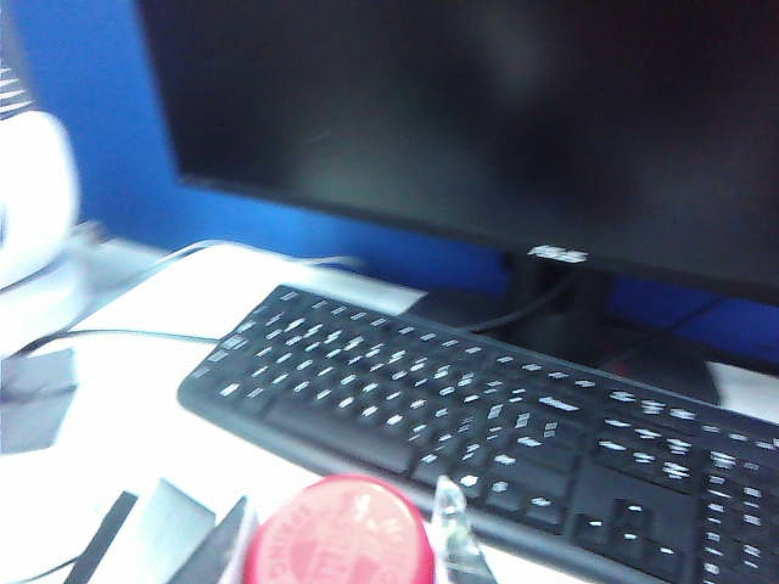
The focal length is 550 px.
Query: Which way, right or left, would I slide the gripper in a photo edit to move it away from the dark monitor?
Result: left
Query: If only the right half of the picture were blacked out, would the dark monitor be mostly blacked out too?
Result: yes
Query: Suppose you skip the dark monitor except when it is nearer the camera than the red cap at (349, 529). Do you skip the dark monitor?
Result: yes
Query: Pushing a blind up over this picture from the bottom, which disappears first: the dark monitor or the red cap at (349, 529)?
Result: the red cap
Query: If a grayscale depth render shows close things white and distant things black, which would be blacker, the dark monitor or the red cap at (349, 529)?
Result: the dark monitor
